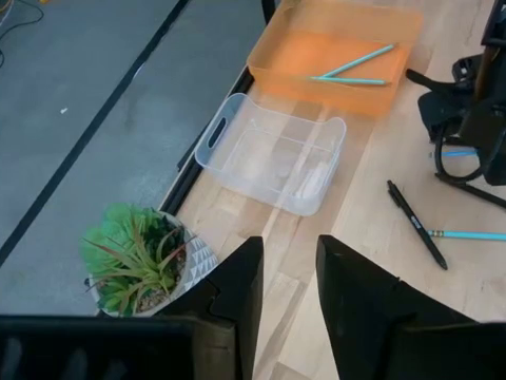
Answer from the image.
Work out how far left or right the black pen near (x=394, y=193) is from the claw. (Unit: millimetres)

188 millimetres to the right.

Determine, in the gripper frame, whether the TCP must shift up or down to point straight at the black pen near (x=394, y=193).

Down.

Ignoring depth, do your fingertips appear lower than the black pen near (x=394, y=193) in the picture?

Yep.

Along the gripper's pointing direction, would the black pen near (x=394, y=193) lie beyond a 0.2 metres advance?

Yep.

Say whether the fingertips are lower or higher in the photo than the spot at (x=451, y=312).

Higher.

